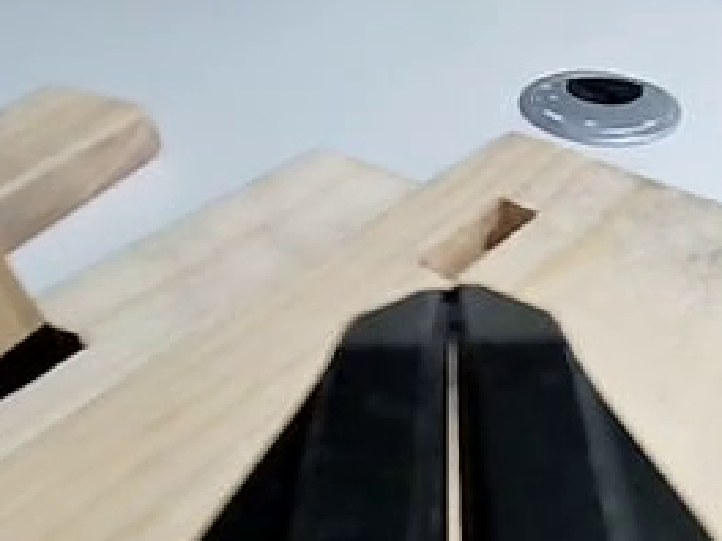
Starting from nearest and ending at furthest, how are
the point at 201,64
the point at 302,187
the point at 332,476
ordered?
the point at 332,476, the point at 302,187, the point at 201,64

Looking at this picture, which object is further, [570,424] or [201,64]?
[201,64]

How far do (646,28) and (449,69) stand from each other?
0.338 feet

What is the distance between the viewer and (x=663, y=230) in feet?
0.634

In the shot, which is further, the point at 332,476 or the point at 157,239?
the point at 157,239

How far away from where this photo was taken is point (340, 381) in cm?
8.0

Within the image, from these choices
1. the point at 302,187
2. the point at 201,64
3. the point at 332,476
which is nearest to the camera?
the point at 332,476

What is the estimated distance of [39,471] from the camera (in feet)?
0.462

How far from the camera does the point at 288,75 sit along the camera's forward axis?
33.4cm

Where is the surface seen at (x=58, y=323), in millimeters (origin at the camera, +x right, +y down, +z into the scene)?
(-61, 11, 172)

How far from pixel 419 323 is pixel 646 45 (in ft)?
0.996

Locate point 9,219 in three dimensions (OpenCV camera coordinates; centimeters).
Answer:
(-9.4, -1.4, 23.1)

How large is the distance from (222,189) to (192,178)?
0.012 meters

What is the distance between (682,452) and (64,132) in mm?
194

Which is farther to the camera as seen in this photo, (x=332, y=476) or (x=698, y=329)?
(x=698, y=329)

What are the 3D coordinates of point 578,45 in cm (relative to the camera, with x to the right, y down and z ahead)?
(9.5, -9.8, 35.6)

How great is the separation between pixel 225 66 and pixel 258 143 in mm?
71

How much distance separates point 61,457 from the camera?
14.4cm

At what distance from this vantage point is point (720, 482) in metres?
0.133

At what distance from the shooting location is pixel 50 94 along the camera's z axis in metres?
0.272

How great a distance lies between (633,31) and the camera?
0.367 metres

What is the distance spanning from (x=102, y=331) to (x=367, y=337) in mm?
98

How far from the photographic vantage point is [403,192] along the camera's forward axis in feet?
0.694
